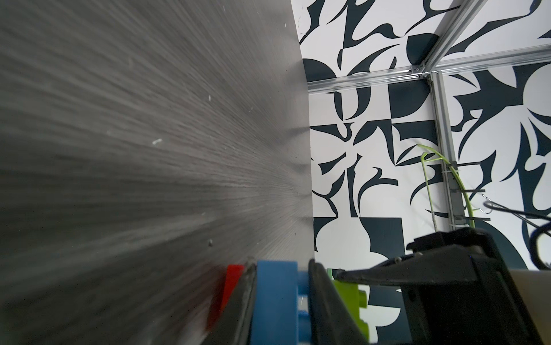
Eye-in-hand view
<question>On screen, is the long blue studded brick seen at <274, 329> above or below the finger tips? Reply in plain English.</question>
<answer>In the image, the long blue studded brick seen at <274, 329> is below the finger tips.</answer>
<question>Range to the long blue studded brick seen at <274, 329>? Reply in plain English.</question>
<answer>72 mm or so.</answer>
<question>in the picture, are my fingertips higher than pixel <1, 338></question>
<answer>Yes.</answer>
